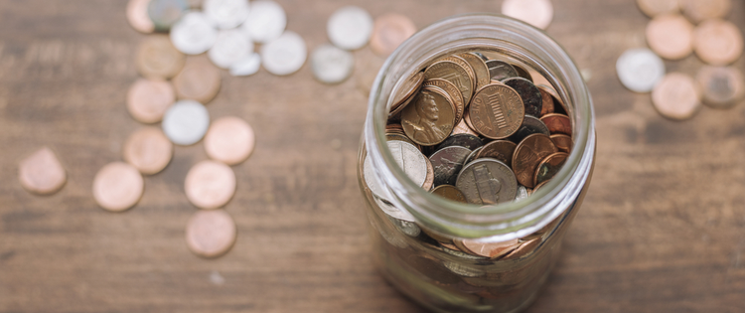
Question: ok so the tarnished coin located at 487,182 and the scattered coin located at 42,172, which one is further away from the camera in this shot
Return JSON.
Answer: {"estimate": "scattered coin"}

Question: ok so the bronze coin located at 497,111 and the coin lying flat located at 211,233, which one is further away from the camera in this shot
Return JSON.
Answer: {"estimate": "coin lying flat"}

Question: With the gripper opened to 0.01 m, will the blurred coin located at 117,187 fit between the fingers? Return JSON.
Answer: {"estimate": false}

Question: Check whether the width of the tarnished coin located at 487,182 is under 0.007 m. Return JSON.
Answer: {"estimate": false}

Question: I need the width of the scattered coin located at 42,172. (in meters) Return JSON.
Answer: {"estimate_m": 0.020}

